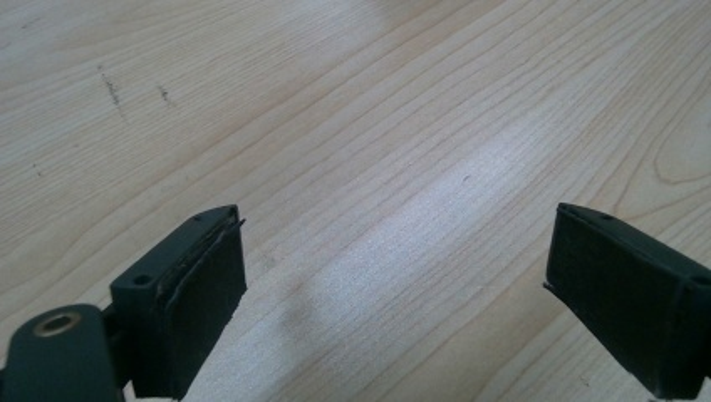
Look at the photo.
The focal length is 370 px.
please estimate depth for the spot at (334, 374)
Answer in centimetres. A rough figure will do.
12 centimetres

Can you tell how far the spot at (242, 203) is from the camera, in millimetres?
151 millimetres

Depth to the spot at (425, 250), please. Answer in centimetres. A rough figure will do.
14 centimetres

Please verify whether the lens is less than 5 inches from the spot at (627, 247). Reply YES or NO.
YES

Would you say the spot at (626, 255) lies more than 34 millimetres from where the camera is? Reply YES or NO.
YES

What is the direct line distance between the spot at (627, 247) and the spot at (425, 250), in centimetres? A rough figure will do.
8 centimetres

